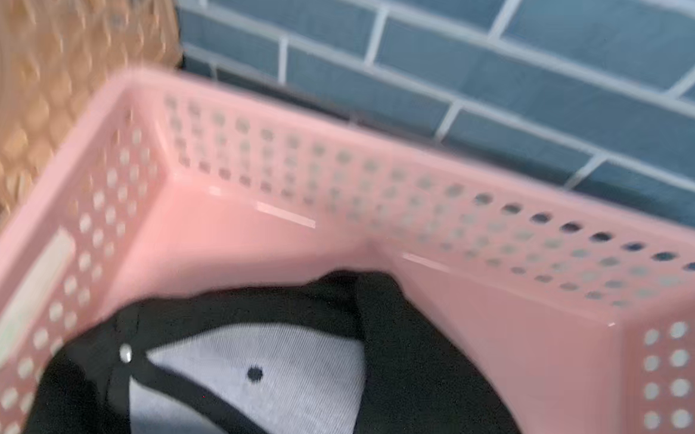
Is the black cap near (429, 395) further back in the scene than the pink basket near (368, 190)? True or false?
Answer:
false
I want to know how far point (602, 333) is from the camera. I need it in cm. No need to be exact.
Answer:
Point (602, 333) sits about 29cm away.
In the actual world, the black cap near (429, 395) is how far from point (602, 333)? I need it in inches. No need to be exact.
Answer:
Around 5in, point to point.
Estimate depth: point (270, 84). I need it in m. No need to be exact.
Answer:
Maybe 0.36m.
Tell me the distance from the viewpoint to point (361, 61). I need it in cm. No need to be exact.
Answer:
Maybe 32cm.
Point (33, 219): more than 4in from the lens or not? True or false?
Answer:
true
